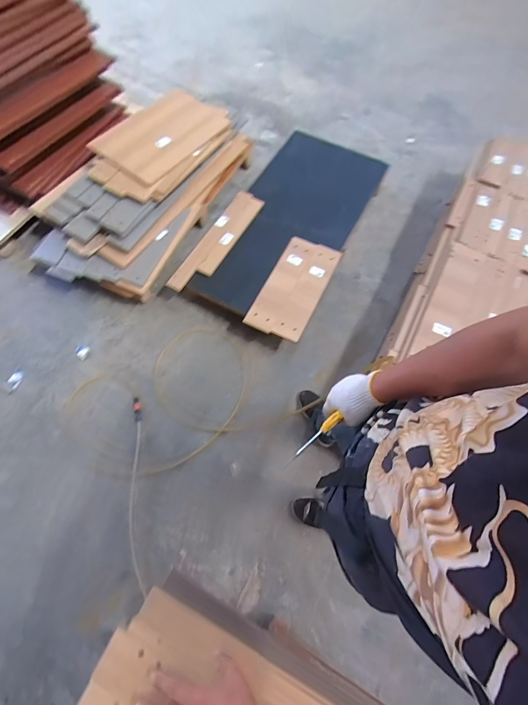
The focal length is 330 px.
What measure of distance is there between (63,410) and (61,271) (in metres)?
0.587

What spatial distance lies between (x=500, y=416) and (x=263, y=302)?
117.4cm

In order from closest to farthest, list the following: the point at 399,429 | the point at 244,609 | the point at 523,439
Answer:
the point at 523,439
the point at 399,429
the point at 244,609

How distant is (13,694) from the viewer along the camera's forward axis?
102.2 cm

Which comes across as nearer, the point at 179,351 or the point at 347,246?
the point at 179,351

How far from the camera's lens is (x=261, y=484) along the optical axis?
1.277 metres

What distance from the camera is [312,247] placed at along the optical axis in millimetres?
1507

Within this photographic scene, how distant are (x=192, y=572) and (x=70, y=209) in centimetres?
149.8

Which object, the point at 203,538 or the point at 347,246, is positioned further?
the point at 347,246

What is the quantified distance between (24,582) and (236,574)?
73.0 centimetres

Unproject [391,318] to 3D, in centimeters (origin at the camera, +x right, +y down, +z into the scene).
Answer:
(60.2, -16.2, 158.6)

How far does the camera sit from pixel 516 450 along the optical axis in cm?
23.6

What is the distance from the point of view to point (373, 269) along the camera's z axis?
66.58 inches

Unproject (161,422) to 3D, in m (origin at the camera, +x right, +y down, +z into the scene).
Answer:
(-0.414, 0.281, 1.347)

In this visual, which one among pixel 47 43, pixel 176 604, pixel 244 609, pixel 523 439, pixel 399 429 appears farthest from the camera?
pixel 47 43

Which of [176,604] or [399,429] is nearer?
[399,429]

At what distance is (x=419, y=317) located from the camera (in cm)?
129.4

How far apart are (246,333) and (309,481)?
27.08 inches

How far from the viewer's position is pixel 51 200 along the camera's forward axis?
1.417 metres

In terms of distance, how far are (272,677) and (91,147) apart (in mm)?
1880

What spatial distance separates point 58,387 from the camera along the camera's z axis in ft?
4.659

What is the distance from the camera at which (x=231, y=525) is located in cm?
123.3

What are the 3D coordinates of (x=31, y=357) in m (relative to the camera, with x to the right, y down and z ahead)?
(-1.007, 0.021, 1.449)
